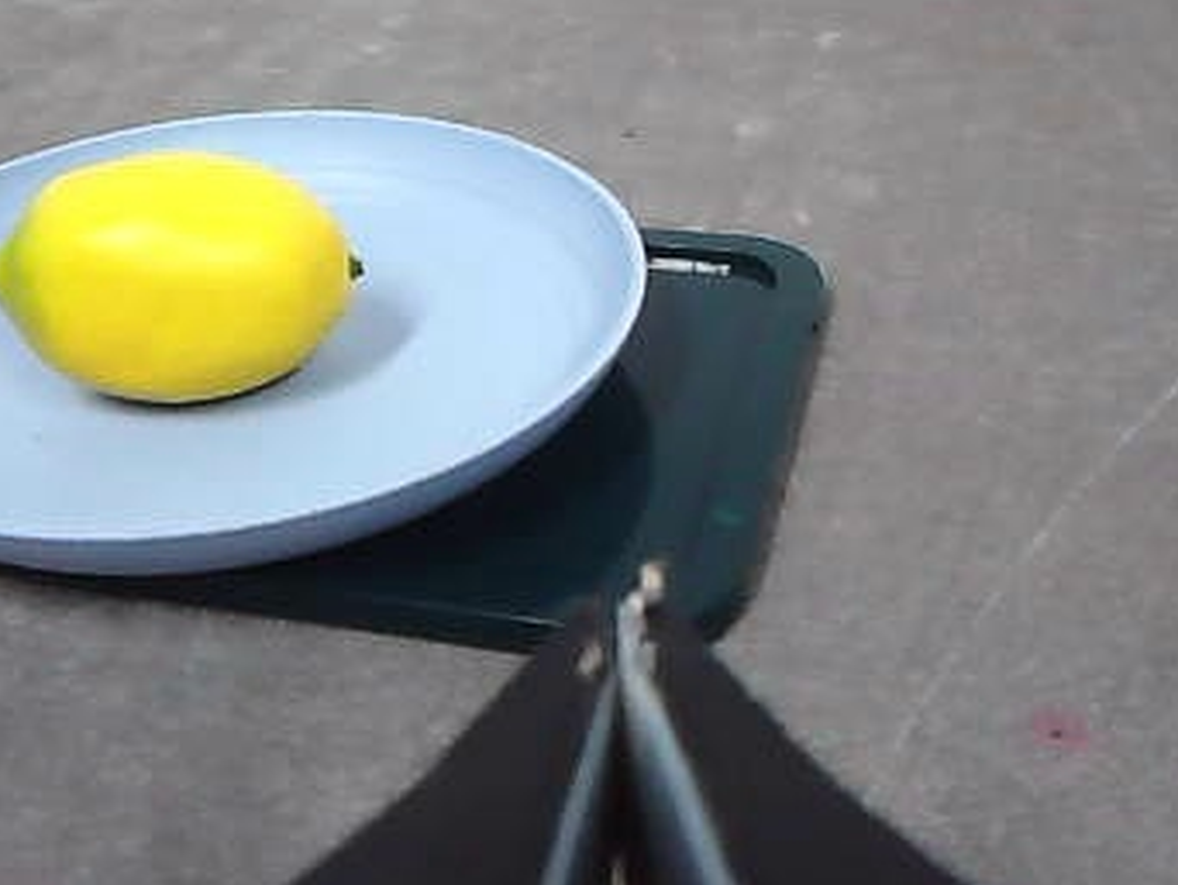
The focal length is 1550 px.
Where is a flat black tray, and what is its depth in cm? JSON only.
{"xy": [697, 452], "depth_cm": 35.1}
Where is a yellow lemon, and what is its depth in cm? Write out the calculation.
Position in the image: (173, 273)
Endpoints: (173, 153), (173, 401)
Apparent size = 401 − 153 = 248 px
Real size ≈ 5.6 cm
Depth = focal length × real size / apparent size = 1550 × 5.6 / 248 = 35.0 cm
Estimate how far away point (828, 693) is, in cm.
29.4
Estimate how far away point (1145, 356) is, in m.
0.388
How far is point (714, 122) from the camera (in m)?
0.514
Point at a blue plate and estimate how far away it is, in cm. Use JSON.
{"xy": [494, 294], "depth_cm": 39.5}
